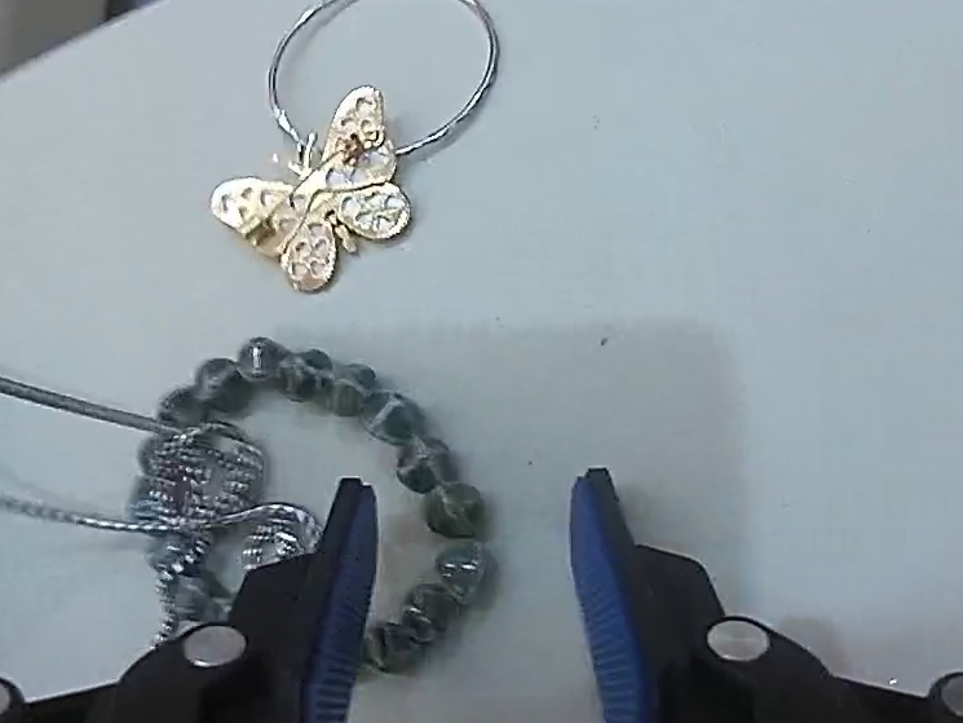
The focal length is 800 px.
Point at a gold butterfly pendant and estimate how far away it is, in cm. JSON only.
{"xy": [343, 195], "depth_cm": 15.6}
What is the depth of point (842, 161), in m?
0.138
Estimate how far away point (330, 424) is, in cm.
14.3
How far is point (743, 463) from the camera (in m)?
0.125
